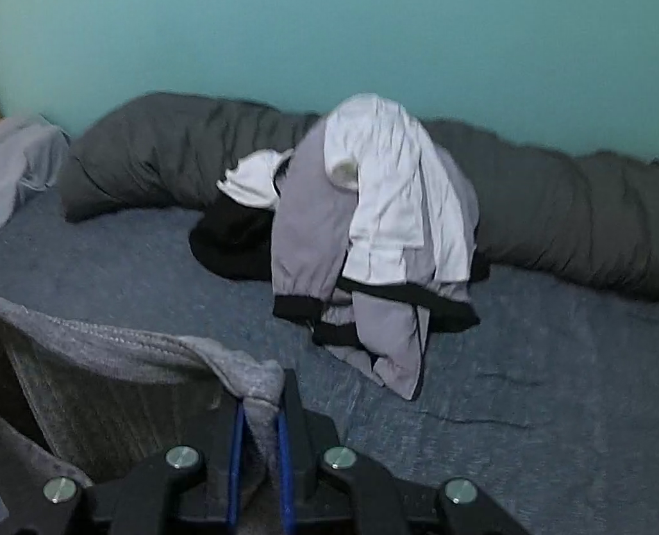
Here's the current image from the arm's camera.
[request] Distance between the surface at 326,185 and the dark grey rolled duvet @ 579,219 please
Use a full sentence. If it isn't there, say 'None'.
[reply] A string stretched from the surface at 326,185 to the dark grey rolled duvet @ 579,219 would measure 52.1 cm.
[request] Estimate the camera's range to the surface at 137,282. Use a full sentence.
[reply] The distance from the camera to the surface at 137,282 is 72.6 cm.
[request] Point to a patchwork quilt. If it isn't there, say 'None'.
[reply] None
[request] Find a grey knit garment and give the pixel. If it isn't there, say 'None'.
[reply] 105,353
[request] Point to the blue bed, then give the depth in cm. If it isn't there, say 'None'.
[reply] 546,417, 51.8 cm
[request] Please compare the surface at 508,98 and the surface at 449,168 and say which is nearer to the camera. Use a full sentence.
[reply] Of the two, the surface at 508,98 and the surface at 449,168, the one nearest the camera is the surface at 449,168.
